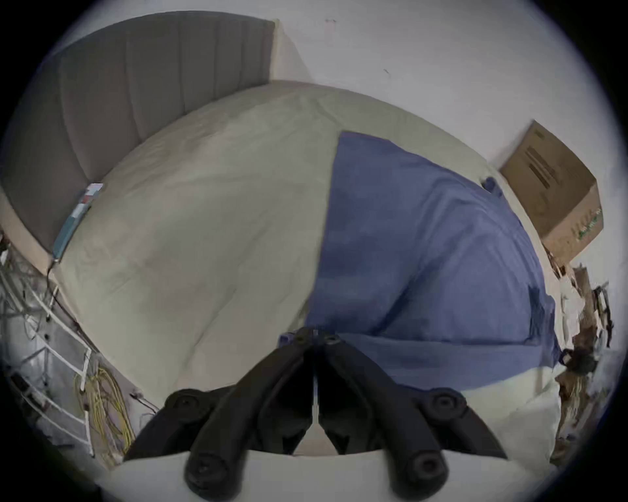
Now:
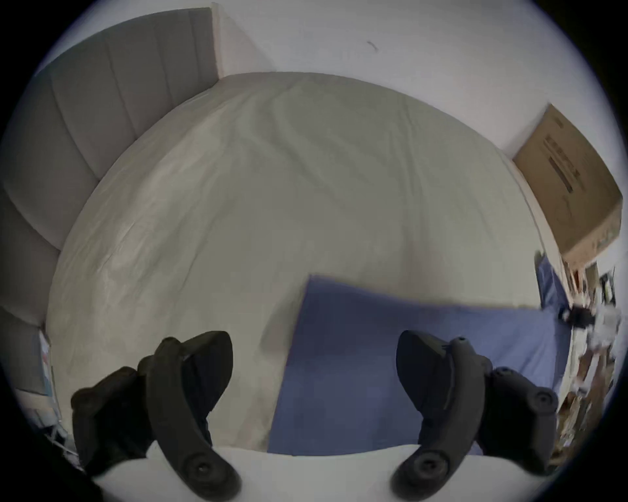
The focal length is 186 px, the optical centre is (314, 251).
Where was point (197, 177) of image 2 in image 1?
[282, 116]
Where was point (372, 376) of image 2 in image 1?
[377, 180]
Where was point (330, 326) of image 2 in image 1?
[356, 161]
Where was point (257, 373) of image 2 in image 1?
[322, 166]
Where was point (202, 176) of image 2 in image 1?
[285, 116]
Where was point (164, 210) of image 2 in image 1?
[264, 122]
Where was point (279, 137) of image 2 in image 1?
[325, 112]
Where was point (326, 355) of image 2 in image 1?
[354, 168]
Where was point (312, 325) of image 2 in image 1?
[347, 159]
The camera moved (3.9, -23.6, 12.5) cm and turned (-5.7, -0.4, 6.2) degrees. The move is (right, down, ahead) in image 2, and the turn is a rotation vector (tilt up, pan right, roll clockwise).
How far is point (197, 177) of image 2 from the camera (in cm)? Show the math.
Same point in image 1: (282, 116)
Lens distortion: too large to triangulate
Depth by eye ≈ 18.5 cm
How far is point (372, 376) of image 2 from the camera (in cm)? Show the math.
Same point in image 1: (377, 180)
Lens distortion: too large to triangulate
Depth by eye ≈ 11.7 cm
